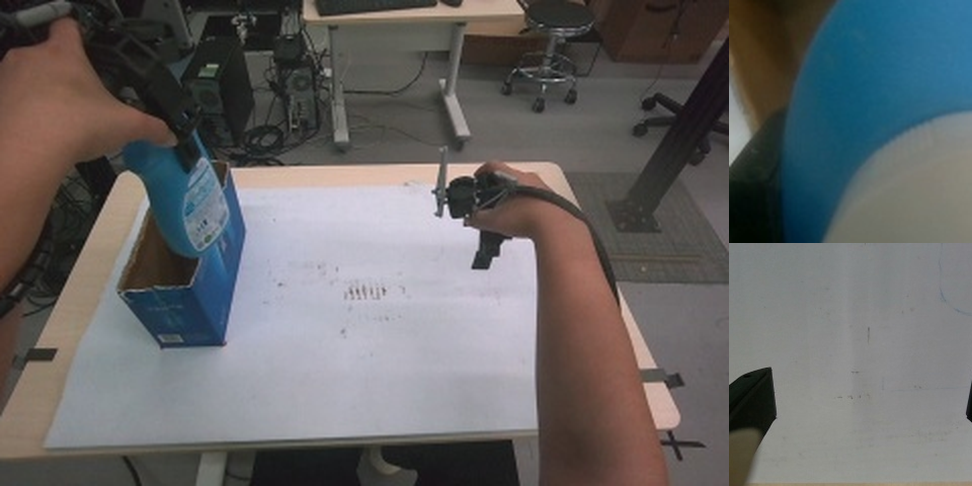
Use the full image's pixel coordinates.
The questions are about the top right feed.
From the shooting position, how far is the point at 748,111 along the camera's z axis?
28.7 cm

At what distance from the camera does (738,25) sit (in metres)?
0.308

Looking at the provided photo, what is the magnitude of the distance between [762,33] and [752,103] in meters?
0.089

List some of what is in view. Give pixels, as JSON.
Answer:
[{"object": "bottle", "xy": [966, 85]}]

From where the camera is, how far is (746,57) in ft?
0.992

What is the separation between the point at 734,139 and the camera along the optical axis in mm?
472

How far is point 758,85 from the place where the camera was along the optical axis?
12.14 inches

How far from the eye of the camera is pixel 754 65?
312 mm

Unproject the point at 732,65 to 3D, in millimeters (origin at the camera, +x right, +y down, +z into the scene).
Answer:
(-73, -35, 278)

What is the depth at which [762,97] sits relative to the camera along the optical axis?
31.0 cm

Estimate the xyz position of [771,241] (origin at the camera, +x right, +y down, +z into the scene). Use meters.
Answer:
(-0.016, 0.024, 0.092)

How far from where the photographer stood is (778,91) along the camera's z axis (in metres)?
0.347
